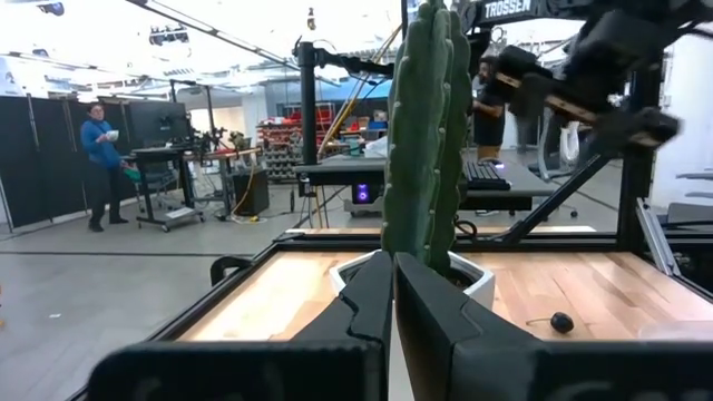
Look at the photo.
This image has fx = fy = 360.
What planar move lines the claw up with the green cactus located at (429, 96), no forward motion?
[A] right 4.2 centimeters and down 3.9 centimeters
[B] right 4.2 centimeters and up 3.9 centimeters
[C] left 4.2 centimeters and down 3.9 centimeters
[D] left 4.2 centimeters and up 3.9 centimeters
-> [B]
Tell me the along-axis distance from the gripper's tips to the green cactus.
[A] 18.8 centimeters
[B] 179.9 centimeters
[C] 84.8 centimeters
[D] 40.0 centimeters
-> [A]
